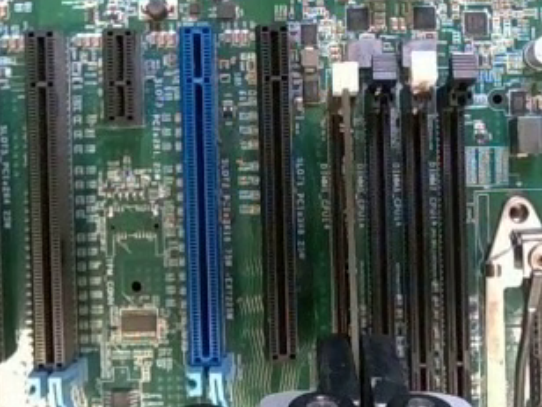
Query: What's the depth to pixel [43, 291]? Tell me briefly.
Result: Approximately 18.8 centimeters.
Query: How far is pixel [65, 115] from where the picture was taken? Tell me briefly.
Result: It's about 19.1 centimeters away.
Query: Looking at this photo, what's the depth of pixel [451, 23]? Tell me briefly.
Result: It's 19.2 centimeters away.
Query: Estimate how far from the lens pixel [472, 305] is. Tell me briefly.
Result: Looks like 19.4 centimeters.
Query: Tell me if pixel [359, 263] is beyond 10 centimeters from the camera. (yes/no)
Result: Yes.
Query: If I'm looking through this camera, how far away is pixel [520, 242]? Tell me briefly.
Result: About 19.1 centimeters.
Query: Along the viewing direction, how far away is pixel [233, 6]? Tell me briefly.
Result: That's 19.2 centimeters.
